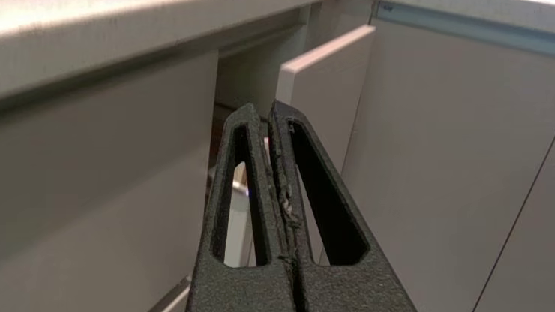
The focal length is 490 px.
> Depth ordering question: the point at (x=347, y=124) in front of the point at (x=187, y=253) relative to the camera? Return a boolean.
false
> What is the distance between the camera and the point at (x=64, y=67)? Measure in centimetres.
31.7 cm
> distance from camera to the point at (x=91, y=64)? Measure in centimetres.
33.7 cm
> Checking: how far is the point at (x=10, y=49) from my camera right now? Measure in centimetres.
27.7 cm
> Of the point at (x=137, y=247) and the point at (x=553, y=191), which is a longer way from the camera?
the point at (x=553, y=191)
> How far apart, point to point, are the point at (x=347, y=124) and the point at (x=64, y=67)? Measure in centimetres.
54.5 cm
